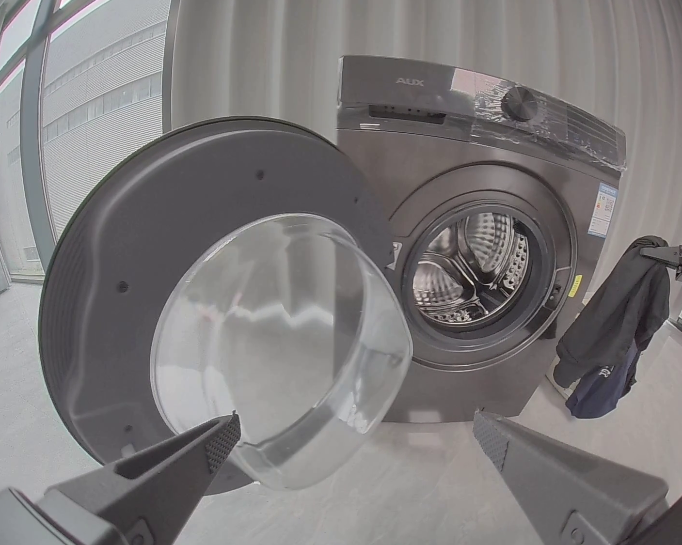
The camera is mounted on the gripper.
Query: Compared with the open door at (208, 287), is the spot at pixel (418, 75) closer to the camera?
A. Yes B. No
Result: B
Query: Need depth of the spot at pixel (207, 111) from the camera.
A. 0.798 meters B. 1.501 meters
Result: A
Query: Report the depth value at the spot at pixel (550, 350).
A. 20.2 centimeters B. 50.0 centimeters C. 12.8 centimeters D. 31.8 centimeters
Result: B
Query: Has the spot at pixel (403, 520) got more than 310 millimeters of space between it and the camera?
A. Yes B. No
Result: A
